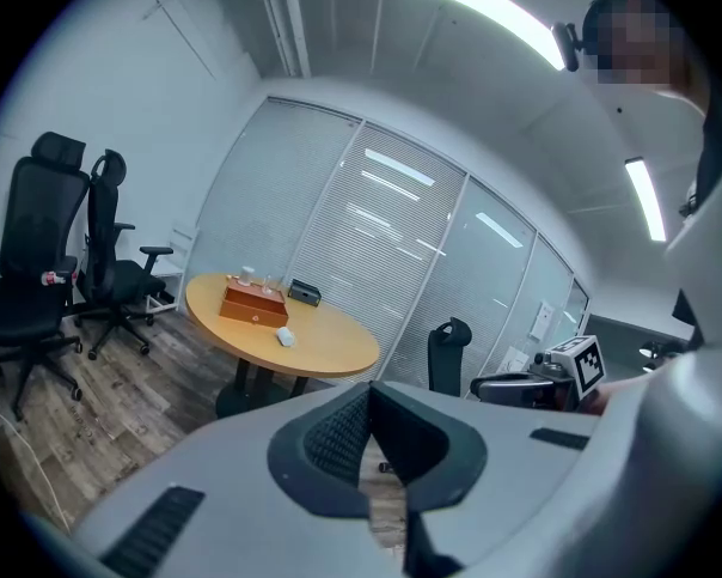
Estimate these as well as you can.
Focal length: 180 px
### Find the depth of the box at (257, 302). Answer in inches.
approximately 27.0 inches

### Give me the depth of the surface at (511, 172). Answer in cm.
approximately 143.1 centimeters

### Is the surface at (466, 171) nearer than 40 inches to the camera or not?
no

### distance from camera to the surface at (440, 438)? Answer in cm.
approximately 5.0 centimeters

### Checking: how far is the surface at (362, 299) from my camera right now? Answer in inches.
approximately 59.3 inches

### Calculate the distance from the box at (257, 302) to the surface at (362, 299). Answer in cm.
approximately 93.1 centimeters

